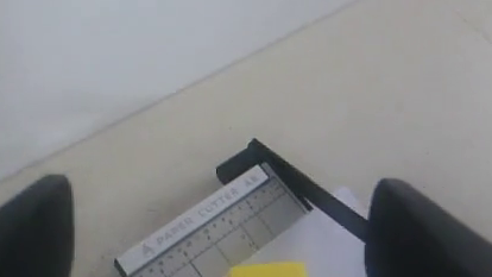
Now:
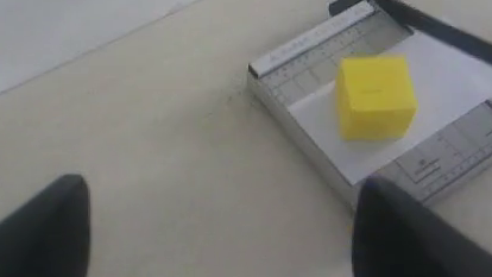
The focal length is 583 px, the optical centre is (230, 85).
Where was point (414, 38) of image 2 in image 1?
[312, 217]
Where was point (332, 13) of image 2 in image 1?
[220, 180]
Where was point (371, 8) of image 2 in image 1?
[264, 176]
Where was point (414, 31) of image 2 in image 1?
[312, 207]
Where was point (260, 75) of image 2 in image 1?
[130, 274]
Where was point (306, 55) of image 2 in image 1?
[187, 241]
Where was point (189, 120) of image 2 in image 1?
out of view
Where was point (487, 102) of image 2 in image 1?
out of view
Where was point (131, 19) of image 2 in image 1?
out of view
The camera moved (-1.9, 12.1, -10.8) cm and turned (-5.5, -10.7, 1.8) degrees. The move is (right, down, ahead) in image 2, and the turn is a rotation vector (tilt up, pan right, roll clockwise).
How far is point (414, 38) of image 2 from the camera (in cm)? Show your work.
Same point in image 1: (312, 217)
Lens distortion: small
Without the rotation = (312, 217) rotated by (5.5, 10.7, -1.8) degrees = (428, 159)
Parallax in y = 159 - 38 = 121 px
Pixels from centre = 159 - 85 = 74 px
Depth = (focal length * move down - pixels from centre * move ahead) / parallax = (583 * 12.1 - 74 * (-10.8)) / 121 = (7054.3 - (-799.2)) / 121 = 7853.5 / 121 = 64.9 cm
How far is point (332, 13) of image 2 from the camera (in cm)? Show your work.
Same point in image 1: (220, 180)
Lens distortion: small
Without the rotation = (220, 180) rotated by (5.5, 10.7, -1.8) degrees = (332, 123)
Parallax in y = 123 - 13 = 110 px
Pixels from centre = 123 - 85 = 38 px
Depth = (focal length * move down - pixels from centre * move ahead) / parallax = (583 * 12.1 - 38 * (-10.8)) / 110 = (7054.3 - (-410.4)) / 110 = 7464.7 / 110 = 67.9 cm
